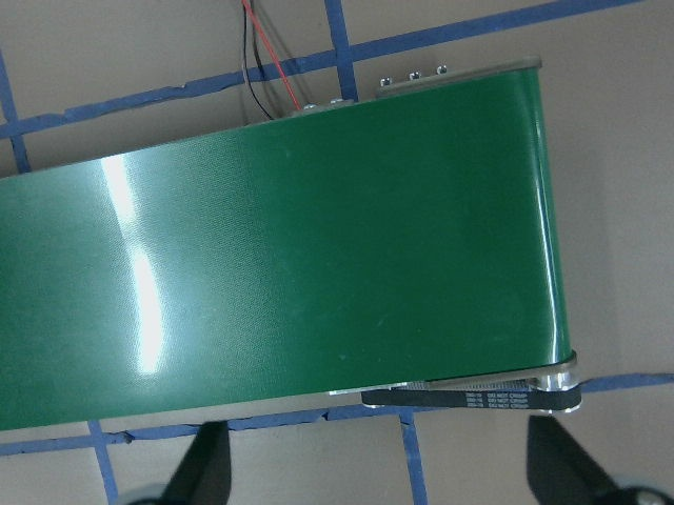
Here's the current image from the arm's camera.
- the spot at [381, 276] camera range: 26 centimeters
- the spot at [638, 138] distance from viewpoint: 30 centimeters
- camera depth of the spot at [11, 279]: 29 centimeters
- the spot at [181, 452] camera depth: 37 centimeters
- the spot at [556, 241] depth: 25 centimeters
